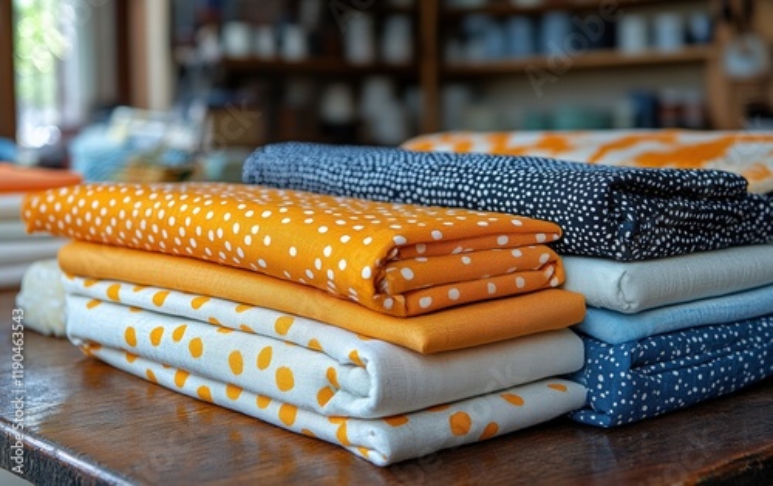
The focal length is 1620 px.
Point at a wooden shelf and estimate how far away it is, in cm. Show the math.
Location: (580, 61)
Edges: (444, 70), (710, 54)
Span in the image = √((710 - 444)² + (70 - 54)²) = 266 px
Physical span ≈ 76.3 cm
Depth = focal length × physical span / span in the image = 1620 × 76.3 / 266 = 464.7 cm
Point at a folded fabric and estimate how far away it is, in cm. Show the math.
Location: (316, 239)
Edges: (28, 206), (561, 271)
Span in the image = √((561 - 28)² + (271 - 206)²) = 537 px
Physical span ≈ 38.3 cm
Depth = focal length × physical span / span in the image = 1620 × 38.3 / 537 = 115.5 cm
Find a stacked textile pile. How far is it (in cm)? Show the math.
Location: (325, 308)
Edges: (28, 225), (580, 359)
Span in the image = √((580 - 28)² + (359 - 225)²) = 568 px
Physical span ≈ 40.5 cm
Depth = focal length × physical span / span in the image = 1620 × 40.5 / 568 = 115.5 cm
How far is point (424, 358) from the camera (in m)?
1.096
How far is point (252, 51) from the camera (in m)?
4.661
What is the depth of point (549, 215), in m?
1.202
